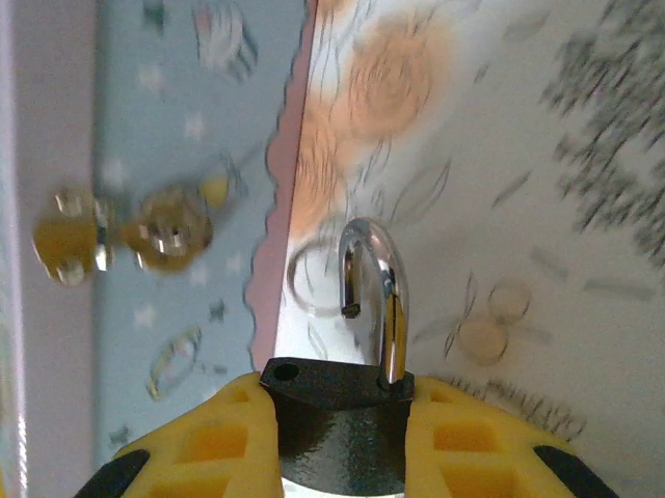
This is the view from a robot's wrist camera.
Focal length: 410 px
Pixel (48, 324) lies at roughly 10.0 cm from the camera.
The distance of pixel (48, 324) from pixel (472, 60) is about 11.8 cm.
The picture puts pixel (472, 60) at a depth of 8.8 cm.
The picture puts pixel (241, 160) at a depth of 12.1 cm.
Relative to the camera, pixel (496, 20) sits at a depth of 8.4 cm.
